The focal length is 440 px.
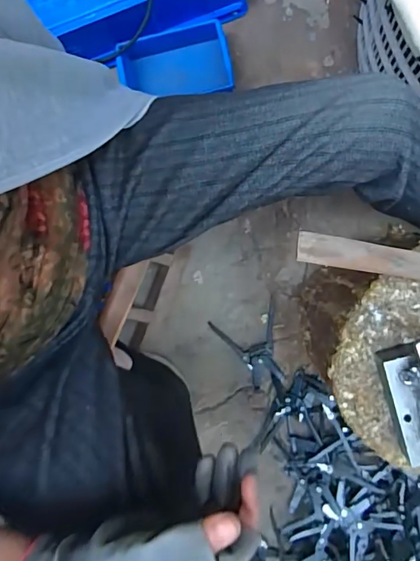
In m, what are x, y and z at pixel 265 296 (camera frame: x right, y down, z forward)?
(0.101, 0.005, 0.756)

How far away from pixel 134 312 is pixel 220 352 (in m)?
0.16

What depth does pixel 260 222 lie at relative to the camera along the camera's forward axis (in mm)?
745

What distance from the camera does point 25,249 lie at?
361mm

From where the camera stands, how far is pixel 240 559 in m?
0.32

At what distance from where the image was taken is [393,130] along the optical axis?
387 mm

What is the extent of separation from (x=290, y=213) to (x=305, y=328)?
0.688 feet

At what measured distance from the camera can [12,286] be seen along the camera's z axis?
0.31 m

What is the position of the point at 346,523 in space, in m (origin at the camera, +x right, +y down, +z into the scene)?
(0.209, 0.332, 0.706)

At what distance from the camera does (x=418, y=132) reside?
40.4cm

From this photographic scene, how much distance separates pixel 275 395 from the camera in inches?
29.33

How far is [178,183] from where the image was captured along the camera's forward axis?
1.433 ft

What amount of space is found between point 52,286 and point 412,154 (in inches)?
14.52

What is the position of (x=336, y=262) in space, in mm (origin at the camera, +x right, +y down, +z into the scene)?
(122, -28, 401)

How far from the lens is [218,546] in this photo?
1.011 feet
